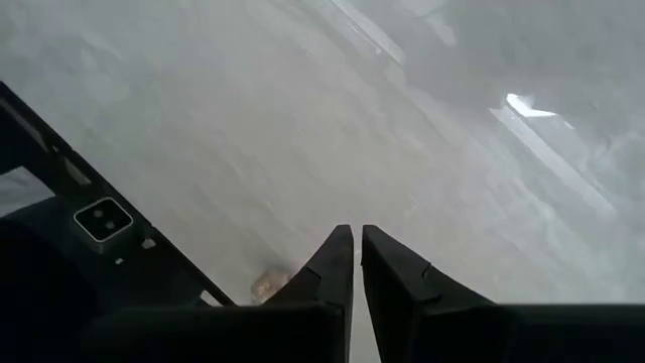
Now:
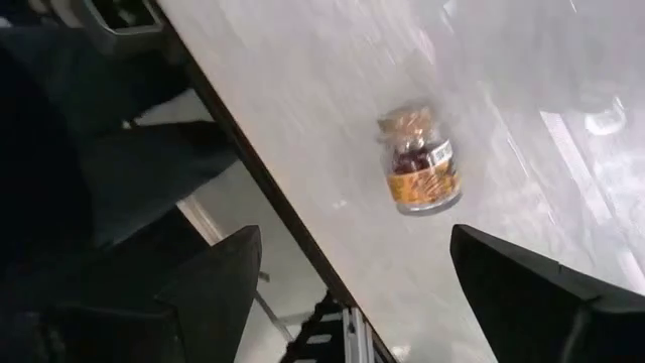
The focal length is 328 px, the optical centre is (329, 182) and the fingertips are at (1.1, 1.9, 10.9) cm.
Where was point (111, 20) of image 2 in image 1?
[98, 233]
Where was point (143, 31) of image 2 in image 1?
[121, 230]
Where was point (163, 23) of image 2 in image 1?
[135, 216]
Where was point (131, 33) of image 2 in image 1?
[112, 235]
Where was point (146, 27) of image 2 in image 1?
[124, 227]
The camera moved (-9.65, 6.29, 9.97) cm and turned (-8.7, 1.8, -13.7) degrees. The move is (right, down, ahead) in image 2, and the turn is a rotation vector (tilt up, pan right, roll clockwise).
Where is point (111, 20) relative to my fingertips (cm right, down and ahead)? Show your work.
Same point in image 1: (98, 233)
Lens distortion: small
Corrected for the turn = (98, 233) rotated by (8.7, -1.8, 13.7) degrees = (82, 125)
Disparity in y = 125 − 20 = 105 px
Pixels from centre = 125 − 182 = -57 px
Depth = (focal length × move down − pixels from centre × move ahead) / disparity = (328 × 6.29 − (-57) × 9.97) / 105 = (2063.12 − (-568.29)) / 105 = 2631.41 / 105 = 25.1 cm
Right of the camera ≈ -17.0 cm
Down from the camera ≈ -12.6 cm
From the fingertips = (right, down, depth) − fingertips = (-17.0, -12.6, 25.1) − (1.1, 1.9, 10.9) = (-18.1, -14.5, 14.2) cm
Would closing now pinch that exact spot? no
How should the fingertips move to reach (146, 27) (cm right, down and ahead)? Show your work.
Same point in image 1: (124, 227)
Lens distortion: small
Corrected for the turn = (124, 227) rotated by (8.7, -1.8, 13.7) degrees = (110, 126)
Disparity in y = 126 − 27 = 99 px
Pixels from centre = 126 − 182 = -56 px
Depth = (focal length × move down − pixels from centre × move ahead) / disparity = (328 × 6.29 − (-56) × 9.97) / 99 = (2063.12 − (-558.32)) / 99 = 2621.44 / 99 = 26.5 cm
Right of the camera ≈ -15.0 cm
Down from the camera ≈ -12.7 cm
From the fingertips = (right, down, depth) − fingertips = (-15.0, -12.7, 26.5) − (1.1, 1.9, 10.9) = (-16.1, -14.6, 15.6) cm
Would closing now pinch that exact spot? no
